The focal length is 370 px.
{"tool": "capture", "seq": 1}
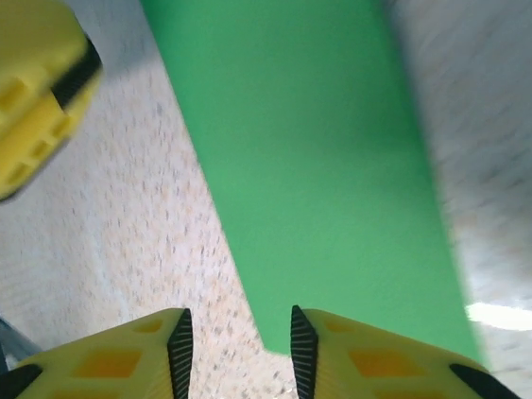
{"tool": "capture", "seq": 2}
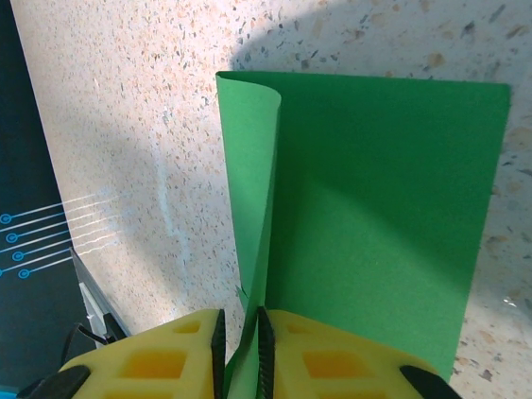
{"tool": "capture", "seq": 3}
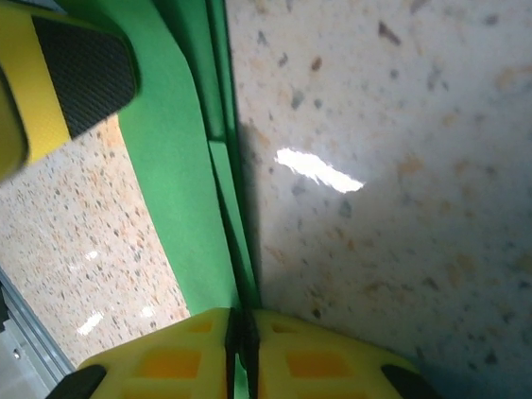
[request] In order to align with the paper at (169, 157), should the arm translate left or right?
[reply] left
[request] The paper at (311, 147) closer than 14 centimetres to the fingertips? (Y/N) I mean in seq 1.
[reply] Y
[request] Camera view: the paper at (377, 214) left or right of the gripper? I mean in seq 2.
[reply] right
